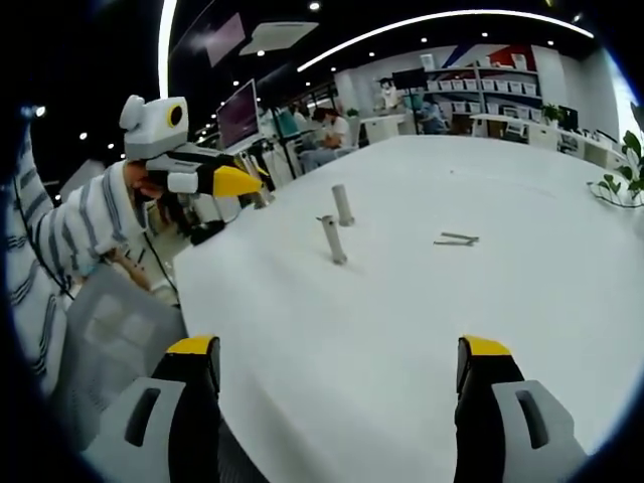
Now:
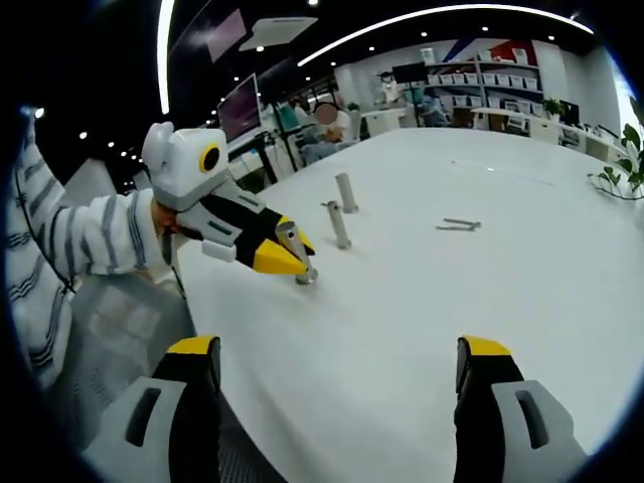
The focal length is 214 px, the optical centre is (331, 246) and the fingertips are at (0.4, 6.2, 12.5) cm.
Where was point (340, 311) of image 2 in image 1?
[337, 320]
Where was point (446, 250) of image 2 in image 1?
[443, 264]
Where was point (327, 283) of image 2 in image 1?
[324, 294]
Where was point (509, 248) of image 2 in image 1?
[508, 261]
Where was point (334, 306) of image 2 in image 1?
[331, 315]
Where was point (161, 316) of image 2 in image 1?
[157, 323]
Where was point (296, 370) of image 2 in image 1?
[292, 378]
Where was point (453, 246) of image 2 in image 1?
[452, 259]
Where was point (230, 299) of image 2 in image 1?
[227, 306]
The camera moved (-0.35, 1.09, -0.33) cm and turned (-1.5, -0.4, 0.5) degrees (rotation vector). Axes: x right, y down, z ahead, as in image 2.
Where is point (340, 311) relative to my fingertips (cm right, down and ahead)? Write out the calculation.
In image 1: (337, 320)
Lens distortion: too large to triangulate
Depth by eye: about 19.5 cm
Right of the camera: about 0.8 cm
Down from the camera: about 6.2 cm
Offset = (right, down, depth) - fingertips = (0.8, 6.2, 19.5) - (0.4, 6.2, 12.5) = (0.4, 0.0, 7.0) cm
Would the fingertips close on that exact spot? no
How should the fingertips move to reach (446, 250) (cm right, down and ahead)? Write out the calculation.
In image 1: (443, 264)
Lens distortion: small
With the camera's turn undone = (443, 264) rotated by (1.5, 0.4, -0.5) degrees = (445, 257)
Disparity in y = 257 - 250 = 7 px, too small to triangulate
Depth by eye: about 21.7 cm
Right of the camera: about 12.9 cm
Down from the camera: about 0.5 cm
Offset = (right, down, depth) - fingertips = (12.9, 0.5, 21.7) - (0.4, 6.2, 12.5) = (12.5, -5.7, 9.2) cm
Would the fingertips close on that exact spot? no
